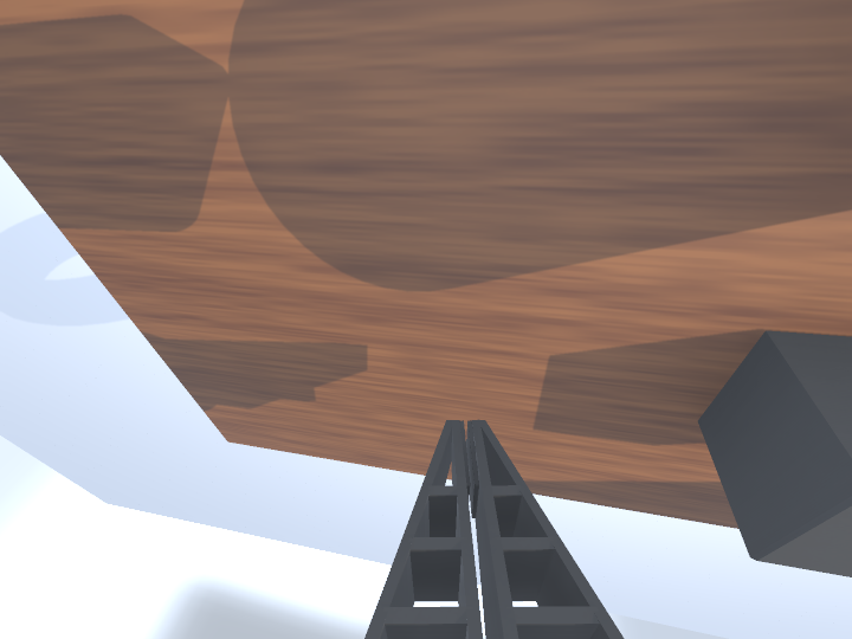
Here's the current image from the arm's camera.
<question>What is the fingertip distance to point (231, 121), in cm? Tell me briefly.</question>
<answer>I'd put it at 9.9 cm.</answer>
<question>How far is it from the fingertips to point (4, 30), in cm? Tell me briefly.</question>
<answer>Looks like 14.9 cm.</answer>
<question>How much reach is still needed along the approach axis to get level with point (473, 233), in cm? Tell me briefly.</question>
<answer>Roughly 3.1 cm.</answer>
